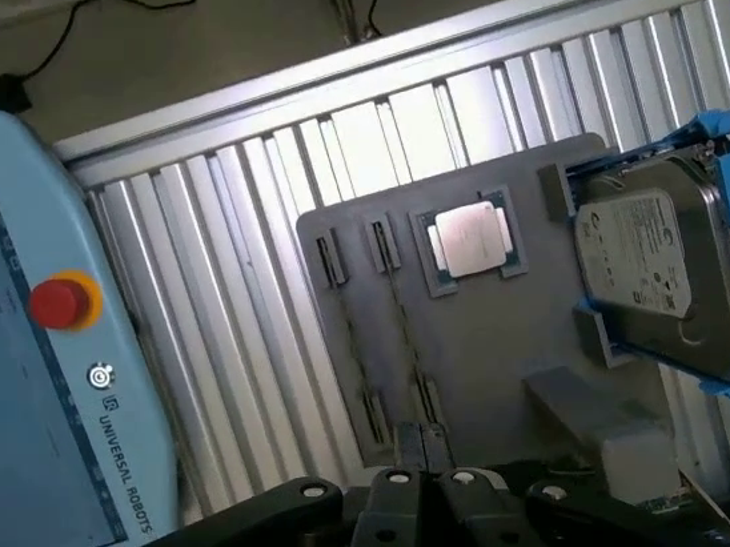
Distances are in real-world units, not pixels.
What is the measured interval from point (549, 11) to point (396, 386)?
26.9cm

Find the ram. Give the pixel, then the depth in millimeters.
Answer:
(404,332), 347 millimeters

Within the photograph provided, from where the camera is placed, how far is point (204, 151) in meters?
0.356

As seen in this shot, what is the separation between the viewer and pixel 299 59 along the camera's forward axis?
3.912 ft

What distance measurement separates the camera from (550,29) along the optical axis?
34.0 centimetres

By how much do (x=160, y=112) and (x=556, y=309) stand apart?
295 mm

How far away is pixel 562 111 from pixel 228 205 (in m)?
0.233

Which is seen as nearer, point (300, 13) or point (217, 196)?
point (217, 196)

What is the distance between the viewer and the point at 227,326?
1.194 feet

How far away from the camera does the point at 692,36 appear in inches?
13.26

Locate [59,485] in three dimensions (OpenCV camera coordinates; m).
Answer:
(-0.197, 0.136, 0.338)

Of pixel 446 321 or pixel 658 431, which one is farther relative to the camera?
pixel 446 321

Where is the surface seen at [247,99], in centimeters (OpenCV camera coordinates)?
(-7.8, -11.6, 35.1)

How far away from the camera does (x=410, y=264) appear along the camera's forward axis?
34.4 centimetres

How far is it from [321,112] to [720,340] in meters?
0.262

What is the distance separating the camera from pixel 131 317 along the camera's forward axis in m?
0.347

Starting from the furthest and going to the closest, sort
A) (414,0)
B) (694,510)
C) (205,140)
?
(414,0) → (205,140) → (694,510)

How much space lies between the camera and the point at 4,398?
336mm
